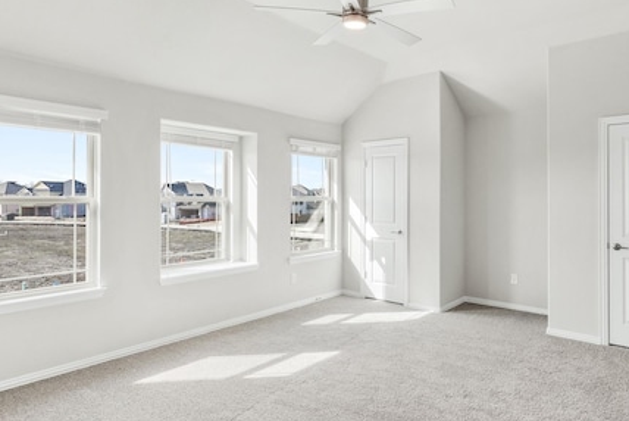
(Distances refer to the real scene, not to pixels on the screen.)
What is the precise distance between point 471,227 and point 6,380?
488 cm

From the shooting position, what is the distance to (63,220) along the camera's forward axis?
153 inches

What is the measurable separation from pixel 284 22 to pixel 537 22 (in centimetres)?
236

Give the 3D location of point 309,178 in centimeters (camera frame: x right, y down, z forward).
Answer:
(-5, -42, 594)

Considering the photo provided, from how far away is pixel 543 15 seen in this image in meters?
3.85

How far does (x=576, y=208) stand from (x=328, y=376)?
2.75 metres

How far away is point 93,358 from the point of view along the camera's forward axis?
12.8 ft

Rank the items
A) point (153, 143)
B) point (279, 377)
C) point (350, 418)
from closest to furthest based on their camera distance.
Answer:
point (350, 418)
point (279, 377)
point (153, 143)

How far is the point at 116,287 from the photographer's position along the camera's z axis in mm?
4049

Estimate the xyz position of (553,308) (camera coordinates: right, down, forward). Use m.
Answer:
(2.33, 0.95, 4.32)

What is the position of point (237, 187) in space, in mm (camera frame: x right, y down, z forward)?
(-859, -267, 5258)

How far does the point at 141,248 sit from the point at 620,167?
170 inches

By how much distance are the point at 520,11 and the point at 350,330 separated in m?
3.40

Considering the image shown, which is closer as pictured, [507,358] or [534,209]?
[507,358]

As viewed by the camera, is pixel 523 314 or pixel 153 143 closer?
pixel 153 143

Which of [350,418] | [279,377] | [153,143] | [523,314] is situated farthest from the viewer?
[523,314]

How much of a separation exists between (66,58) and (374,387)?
3362 mm

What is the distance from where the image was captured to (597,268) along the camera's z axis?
3999mm

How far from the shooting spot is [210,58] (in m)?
4.17

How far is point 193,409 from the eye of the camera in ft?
10.1

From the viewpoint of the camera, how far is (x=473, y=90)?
5216mm

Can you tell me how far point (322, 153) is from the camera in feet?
19.6

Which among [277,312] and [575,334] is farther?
[277,312]
